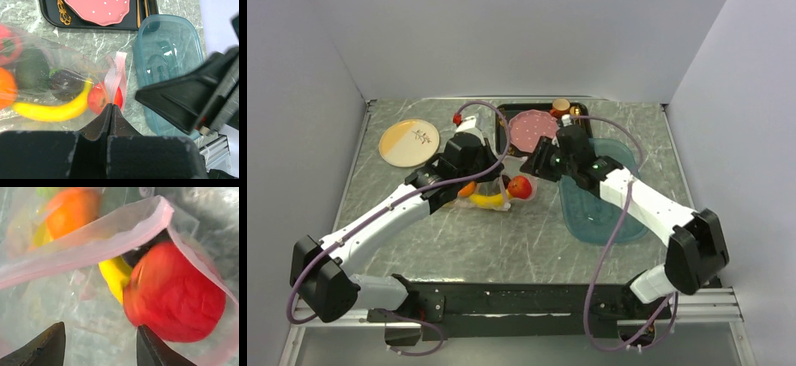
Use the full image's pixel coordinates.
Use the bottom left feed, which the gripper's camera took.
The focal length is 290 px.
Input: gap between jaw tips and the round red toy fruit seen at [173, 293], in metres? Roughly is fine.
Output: 0.06 metres.
